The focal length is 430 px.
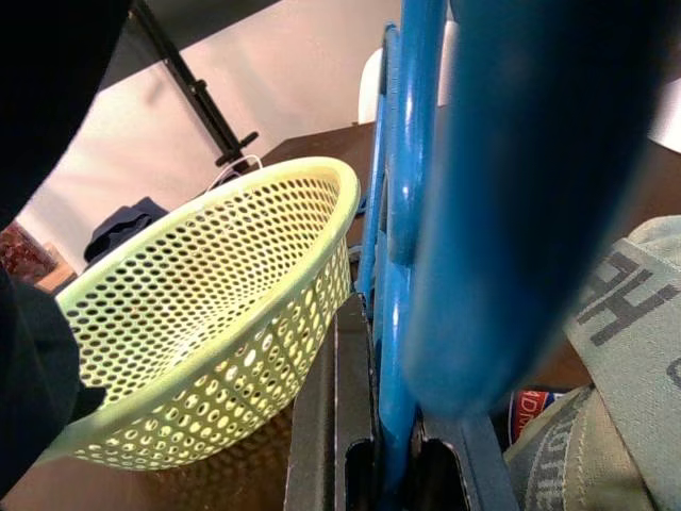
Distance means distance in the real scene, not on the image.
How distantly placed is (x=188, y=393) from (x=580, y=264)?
0.575 ft

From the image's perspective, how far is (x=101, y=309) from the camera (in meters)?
0.36

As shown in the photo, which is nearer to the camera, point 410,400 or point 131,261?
point 410,400

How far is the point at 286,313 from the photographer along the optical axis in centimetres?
20.3

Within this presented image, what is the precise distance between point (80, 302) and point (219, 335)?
23.3 cm

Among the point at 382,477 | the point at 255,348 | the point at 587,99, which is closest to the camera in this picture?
the point at 587,99

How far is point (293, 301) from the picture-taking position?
20.1 centimetres

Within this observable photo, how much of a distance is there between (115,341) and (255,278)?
0.429ft

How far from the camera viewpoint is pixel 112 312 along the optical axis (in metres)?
0.37

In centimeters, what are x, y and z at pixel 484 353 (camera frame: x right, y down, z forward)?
(2.2, 1.6, 6.5)

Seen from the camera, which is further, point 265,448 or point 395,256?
point 265,448

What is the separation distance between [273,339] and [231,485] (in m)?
0.10

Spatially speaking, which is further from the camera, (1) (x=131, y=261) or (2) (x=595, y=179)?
(1) (x=131, y=261)

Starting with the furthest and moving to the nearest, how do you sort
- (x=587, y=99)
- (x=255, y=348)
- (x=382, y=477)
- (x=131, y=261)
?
(x=131, y=261) > (x=255, y=348) > (x=382, y=477) > (x=587, y=99)

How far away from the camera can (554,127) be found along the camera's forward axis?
50mm

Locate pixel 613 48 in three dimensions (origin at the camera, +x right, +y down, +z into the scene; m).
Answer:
(0.030, -0.022, 0.047)

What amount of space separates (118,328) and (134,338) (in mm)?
16

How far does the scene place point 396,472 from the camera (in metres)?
0.07

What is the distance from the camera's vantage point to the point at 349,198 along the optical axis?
0.24m

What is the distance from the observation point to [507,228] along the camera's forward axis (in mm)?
57

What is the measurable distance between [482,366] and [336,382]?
0.94 inches

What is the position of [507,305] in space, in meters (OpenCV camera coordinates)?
(0.023, 0.008, 0.060)

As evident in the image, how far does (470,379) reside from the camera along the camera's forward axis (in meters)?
0.07
